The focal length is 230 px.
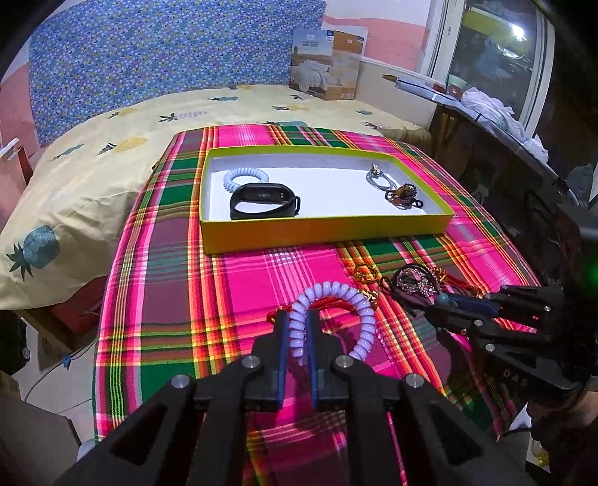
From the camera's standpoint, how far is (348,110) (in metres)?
1.092

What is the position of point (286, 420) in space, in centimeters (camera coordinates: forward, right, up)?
(10.6, -0.5, -9.2)

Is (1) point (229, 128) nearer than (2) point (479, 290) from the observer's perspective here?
No

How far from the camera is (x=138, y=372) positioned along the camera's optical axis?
0.105 meters

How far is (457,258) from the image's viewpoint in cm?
22.7

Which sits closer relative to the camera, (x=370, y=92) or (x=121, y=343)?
(x=121, y=343)

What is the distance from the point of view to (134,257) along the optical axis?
0.534 feet

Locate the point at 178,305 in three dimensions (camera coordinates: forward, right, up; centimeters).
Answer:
(14.4, -8.2, -3.4)

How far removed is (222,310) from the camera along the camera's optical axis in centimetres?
14.9

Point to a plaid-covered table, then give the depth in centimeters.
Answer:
(168, 299), 14.6 centimeters

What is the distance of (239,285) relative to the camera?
0.542 ft

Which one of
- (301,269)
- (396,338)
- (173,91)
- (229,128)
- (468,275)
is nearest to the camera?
(396,338)

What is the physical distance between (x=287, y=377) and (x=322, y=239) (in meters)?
0.119

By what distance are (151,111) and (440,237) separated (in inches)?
46.98

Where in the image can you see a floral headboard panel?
(168, 56)

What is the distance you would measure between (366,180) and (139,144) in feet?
2.014

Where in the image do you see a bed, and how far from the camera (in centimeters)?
[112,150], 46.1 centimeters

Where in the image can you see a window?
(493, 56)

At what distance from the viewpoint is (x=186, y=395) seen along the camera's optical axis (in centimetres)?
5.9

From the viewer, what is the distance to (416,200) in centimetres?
27.9

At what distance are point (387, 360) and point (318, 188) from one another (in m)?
0.203
